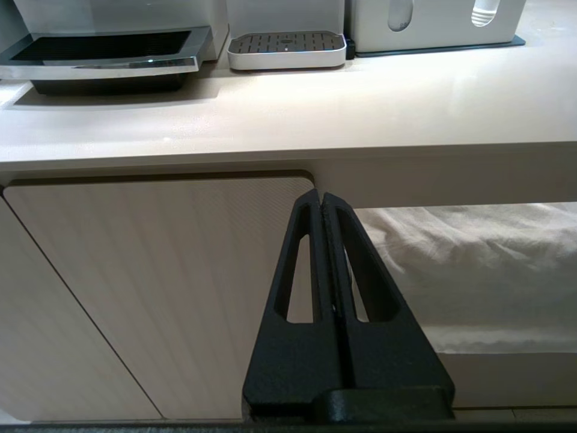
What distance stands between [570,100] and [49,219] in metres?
0.723

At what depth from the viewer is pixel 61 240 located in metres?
0.556

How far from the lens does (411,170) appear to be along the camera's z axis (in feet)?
1.584

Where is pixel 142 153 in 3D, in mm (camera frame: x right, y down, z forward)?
(-175, -76, 465)

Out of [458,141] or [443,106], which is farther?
[443,106]

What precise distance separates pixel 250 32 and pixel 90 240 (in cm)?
42.8

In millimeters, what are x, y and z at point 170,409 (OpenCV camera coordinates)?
(-314, 516, 1024)

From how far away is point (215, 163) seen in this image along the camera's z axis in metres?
0.481

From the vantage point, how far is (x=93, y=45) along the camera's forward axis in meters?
0.582

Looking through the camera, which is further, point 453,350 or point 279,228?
point 453,350

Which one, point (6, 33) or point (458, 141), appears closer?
point (458, 141)

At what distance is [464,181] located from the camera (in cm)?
49.3

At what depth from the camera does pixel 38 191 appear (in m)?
0.492

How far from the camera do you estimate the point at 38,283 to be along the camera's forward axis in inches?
24.94

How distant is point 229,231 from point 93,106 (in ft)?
0.885

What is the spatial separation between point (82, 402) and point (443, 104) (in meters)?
1.086

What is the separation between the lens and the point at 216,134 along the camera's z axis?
0.490 m
